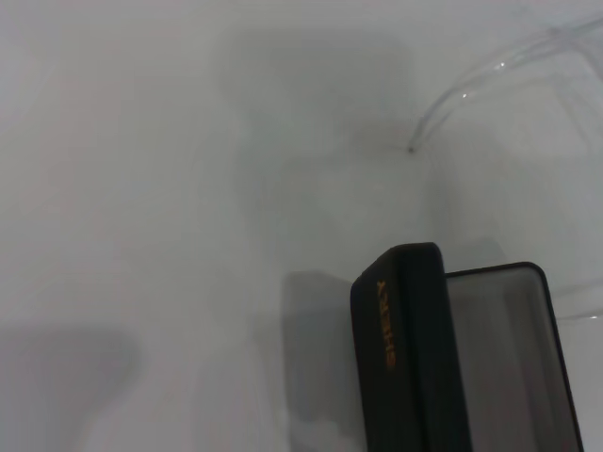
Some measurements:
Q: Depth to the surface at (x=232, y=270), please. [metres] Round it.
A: 0.26
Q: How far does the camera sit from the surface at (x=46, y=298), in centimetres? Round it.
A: 24
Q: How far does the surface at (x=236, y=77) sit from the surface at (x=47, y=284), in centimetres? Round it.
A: 13
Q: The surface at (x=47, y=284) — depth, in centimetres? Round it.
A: 25
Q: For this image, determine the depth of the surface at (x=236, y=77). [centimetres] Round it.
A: 29
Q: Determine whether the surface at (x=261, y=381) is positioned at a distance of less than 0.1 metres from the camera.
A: no
